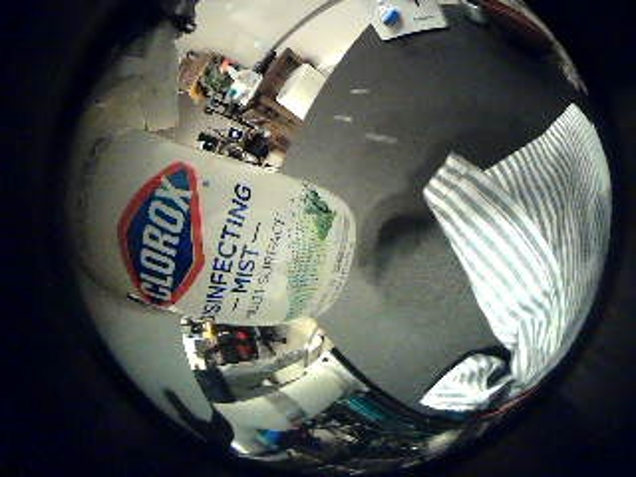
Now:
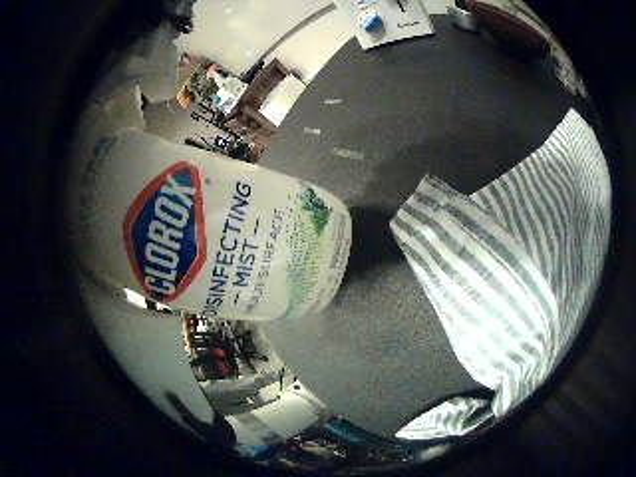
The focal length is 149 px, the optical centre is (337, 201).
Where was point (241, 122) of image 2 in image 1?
[259, 112]
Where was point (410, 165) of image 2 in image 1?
[435, 147]
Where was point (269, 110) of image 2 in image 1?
[286, 99]
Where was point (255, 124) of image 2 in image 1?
[272, 113]
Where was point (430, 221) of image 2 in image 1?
[455, 187]
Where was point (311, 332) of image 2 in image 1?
[350, 296]
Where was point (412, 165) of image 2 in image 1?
[436, 147]
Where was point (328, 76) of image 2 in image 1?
[350, 66]
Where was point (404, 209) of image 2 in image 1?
[435, 178]
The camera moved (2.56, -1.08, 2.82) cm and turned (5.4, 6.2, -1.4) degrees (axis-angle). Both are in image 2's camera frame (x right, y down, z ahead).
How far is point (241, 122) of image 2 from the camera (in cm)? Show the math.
In image 1: (259, 112)
Lens distortion: too large to triangulate
Depth ~ 76.1 cm
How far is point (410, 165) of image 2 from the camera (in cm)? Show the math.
In image 1: (435, 147)
Lens distortion: too large to triangulate
Depth ~ 12.8 cm
